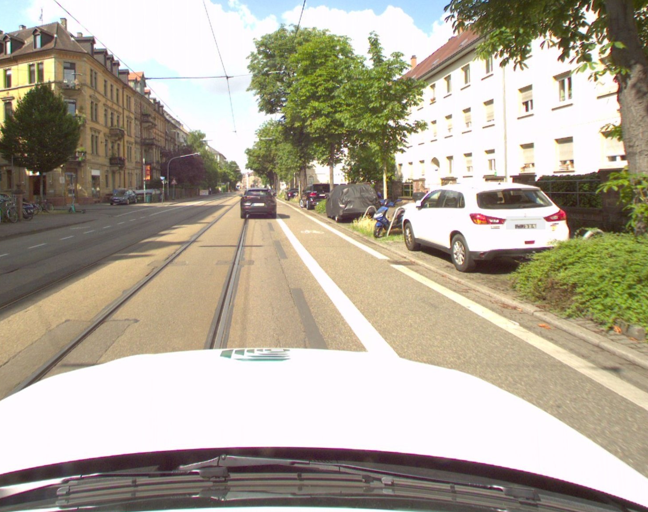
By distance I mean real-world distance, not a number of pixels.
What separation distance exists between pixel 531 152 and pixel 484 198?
1810 centimetres

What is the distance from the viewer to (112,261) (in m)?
8.59

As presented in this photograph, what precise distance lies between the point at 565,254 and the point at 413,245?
484 centimetres

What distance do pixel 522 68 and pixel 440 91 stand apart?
27270 millimetres

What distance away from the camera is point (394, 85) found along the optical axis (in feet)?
48.1

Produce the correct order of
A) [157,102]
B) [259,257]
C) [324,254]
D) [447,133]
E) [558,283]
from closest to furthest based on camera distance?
1. [558,283]
2. [259,257]
3. [324,254]
4. [447,133]
5. [157,102]

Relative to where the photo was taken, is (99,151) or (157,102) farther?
(157,102)

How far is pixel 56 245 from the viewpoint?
36.6ft

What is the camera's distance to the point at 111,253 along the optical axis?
9839mm

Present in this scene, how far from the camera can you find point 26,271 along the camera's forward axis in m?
7.56

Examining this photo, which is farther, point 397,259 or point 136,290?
point 397,259

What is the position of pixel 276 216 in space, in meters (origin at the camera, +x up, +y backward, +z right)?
(2.03, -22.14, -2.53)

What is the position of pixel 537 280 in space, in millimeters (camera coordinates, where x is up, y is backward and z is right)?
(-263, -6556, 2815)

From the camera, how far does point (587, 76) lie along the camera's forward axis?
5.87m

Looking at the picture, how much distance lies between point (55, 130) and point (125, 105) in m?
31.1

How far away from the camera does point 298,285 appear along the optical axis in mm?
6815

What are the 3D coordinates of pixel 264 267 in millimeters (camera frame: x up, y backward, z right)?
(-214, -8225, -1165)

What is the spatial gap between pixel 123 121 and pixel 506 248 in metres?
55.3

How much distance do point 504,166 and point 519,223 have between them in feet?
66.7

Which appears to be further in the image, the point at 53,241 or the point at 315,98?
the point at 315,98

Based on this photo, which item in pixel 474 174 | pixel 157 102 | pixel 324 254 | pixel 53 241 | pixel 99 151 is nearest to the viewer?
pixel 324 254

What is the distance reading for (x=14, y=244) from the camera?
463 inches

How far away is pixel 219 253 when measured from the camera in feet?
32.2
